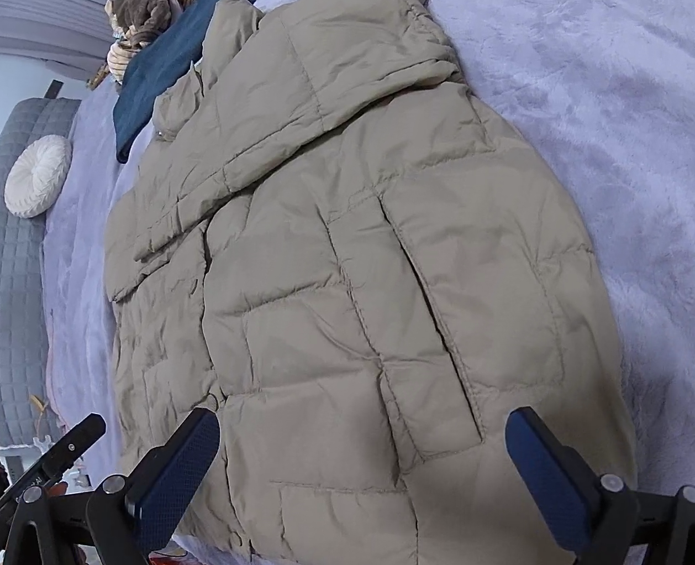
Tell me the distance from the viewpoint to the spot at pixel x=120, y=110.
=> 590 mm.
Depth check: which is nearer the camera, the spot at pixel x=143, y=424 or the spot at pixel x=494, y=348?
=> The spot at pixel x=494, y=348.
What's the depth of the spot at pixel x=443, y=163 in this frame?
=> 174 mm.
Is it the case that the spot at pixel x=373, y=458 is closer to the camera than the spot at pixel x=563, y=427? True or false?
=> False.
How far away from the viewer does the spot at pixel x=380, y=203 sit?
=> 191 mm.
